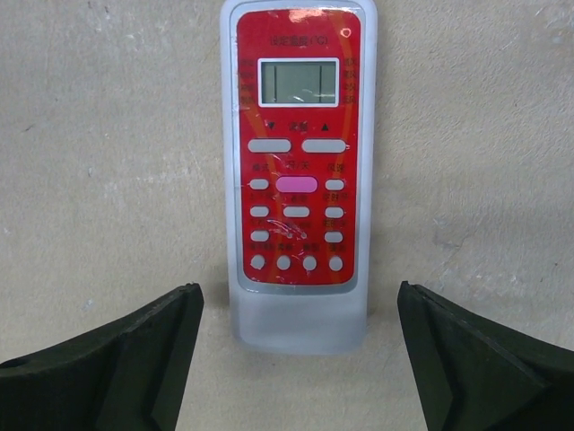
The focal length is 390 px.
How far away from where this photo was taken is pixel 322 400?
17.3 centimetres

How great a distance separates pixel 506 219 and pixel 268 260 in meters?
0.096

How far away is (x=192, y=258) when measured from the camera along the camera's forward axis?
0.542 ft

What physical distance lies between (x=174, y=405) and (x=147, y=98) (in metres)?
0.112

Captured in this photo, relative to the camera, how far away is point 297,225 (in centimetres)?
14.1

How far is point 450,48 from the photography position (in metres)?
0.142

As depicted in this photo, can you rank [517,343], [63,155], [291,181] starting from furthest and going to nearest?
[63,155] > [291,181] > [517,343]

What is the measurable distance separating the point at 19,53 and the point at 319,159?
0.411 ft

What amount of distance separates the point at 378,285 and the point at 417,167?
0.167 feet

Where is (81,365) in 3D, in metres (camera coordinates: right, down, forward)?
(-0.038, 0.028, 0.074)

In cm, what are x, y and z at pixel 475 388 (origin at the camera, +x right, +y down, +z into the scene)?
(4.2, 3.8, 8.3)

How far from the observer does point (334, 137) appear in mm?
135

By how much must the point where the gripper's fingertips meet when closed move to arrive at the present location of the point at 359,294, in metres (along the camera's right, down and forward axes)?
(0.022, 0.002, -0.002)

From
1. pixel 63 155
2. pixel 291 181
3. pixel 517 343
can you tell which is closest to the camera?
pixel 517 343

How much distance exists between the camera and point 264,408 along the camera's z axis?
176 millimetres

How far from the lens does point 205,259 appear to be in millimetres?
165

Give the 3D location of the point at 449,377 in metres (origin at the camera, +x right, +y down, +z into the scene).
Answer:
(0.042, 0.042, 0.098)

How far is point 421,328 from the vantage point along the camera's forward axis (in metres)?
0.121

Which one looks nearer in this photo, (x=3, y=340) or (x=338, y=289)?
(x=338, y=289)

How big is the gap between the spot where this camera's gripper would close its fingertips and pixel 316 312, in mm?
11

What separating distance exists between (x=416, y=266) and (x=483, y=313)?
3.6cm

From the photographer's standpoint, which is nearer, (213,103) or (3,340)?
(213,103)

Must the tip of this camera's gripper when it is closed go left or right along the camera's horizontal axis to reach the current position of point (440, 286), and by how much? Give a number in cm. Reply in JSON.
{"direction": "right", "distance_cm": 5.9}

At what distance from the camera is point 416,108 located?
147 mm

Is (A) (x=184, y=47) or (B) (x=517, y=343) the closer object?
(B) (x=517, y=343)

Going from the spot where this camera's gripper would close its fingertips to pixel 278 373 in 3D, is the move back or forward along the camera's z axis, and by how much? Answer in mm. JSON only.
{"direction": "forward", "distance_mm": 24}
